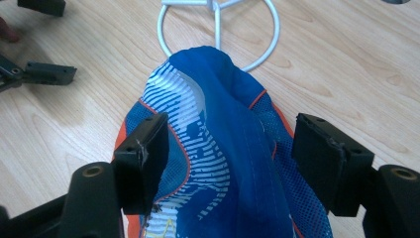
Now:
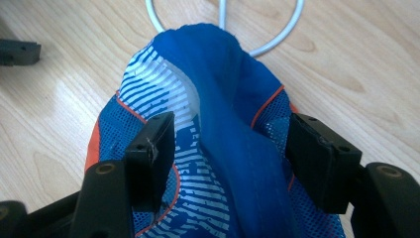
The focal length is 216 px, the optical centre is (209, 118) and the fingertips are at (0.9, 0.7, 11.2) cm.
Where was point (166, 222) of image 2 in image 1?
[181, 192]
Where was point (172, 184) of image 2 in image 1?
[184, 167]
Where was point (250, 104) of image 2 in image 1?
[241, 103]
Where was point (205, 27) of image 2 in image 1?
[206, 48]
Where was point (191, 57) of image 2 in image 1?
[198, 68]
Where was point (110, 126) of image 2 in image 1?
[135, 124]
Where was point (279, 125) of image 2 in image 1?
[265, 117]
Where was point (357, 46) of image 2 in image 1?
[323, 62]
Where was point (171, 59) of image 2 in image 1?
[183, 70]
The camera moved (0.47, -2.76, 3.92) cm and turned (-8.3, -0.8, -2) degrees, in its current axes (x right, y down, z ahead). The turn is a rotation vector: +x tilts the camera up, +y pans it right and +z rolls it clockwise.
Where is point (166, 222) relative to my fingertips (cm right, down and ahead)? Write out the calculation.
In image 1: (181, 192)
Lens distortion: small
Without the rotation = (181, 192) rotated by (8.3, 0.8, 2) degrees = (183, 157)
Disparity in y = 157 − 222 = -65 px
Pixels from centre = 157 − 118 = 39 px
Depth = (focal length × move down − pixels from centre × move ahead) / disparity = (216 × (-2.76) − 39 × 3.92) / (-65) = (-596.16 − 152.88) / (-65) = -749.04 / (-65) = 11.5 cm
Right of the camera = (x − centre x) × depth / focal length = (166 − 209) × 11.5 / 216 = -2.3 cm
Down from the camera = (y − centre y) × depth / focal length = (222 − 118) × 11.5 / 216 = 5.5 cm
Offset = (right, down, depth) − fingertips = (-2.3, 5.5, 11.5) − (0.9, 0.7, 11.2) = (-3.2, 4.8, 0.3) cm
Between the fingers? no
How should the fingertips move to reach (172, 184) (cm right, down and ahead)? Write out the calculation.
In image 1: (184, 167)
Lens distortion: small
Without the rotation = (184, 167) rotated by (8.3, 0.8, 2) degrees = (186, 134)
Disparity in y = 134 − 184 = -50 px
Pixels from centre = 134 − 118 = 16 px
Depth = (focal length × move down − pixels from centre × move ahead) / disparity = (216 × (-2.76) − 16 × 3.92) / (-50) = (-596.16 − 62.72) / (-50) = -658.88 / (-50) = 13.2 cm
Right of the camera = (x − centre x) × depth / focal length = (172 − 209) × 13.2 / 216 = -2.3 cm
Down from the camera = (y − centre y) × depth / focal length = (184 − 118) × 13.2 / 216 = 4.0 cm
Offset = (right, down, depth) − fingertips = (-2.3, 4.0, 13.2) − (0.9, 0.7, 11.2) = (-3.2, 3.3, 2.0) cm
Between the fingers? no
